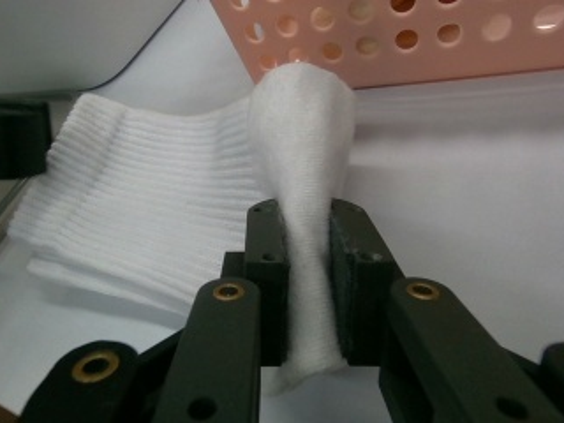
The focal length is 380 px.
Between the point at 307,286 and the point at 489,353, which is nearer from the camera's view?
the point at 489,353

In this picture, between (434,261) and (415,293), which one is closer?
(415,293)

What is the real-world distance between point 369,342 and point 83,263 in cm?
11.5

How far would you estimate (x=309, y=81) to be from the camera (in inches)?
3.77

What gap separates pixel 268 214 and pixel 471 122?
94 mm

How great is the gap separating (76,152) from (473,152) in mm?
158

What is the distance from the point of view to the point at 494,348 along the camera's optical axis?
5.6cm

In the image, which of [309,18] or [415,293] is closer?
[415,293]

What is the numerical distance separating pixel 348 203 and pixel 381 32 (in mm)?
84

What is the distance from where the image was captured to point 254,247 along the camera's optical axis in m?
0.078

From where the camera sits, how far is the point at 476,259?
112 mm

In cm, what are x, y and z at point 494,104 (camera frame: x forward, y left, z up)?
(14.3, -7.9, 4.0)

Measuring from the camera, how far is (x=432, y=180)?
133 millimetres

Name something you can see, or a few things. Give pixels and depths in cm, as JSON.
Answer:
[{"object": "sock", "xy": [154, 192], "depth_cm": 15.7}]

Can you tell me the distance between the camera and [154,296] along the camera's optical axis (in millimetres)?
128

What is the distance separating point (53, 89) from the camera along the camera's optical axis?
278 millimetres

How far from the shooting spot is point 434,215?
125 mm

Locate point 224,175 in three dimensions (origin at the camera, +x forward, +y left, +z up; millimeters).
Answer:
(146, 22, 14)
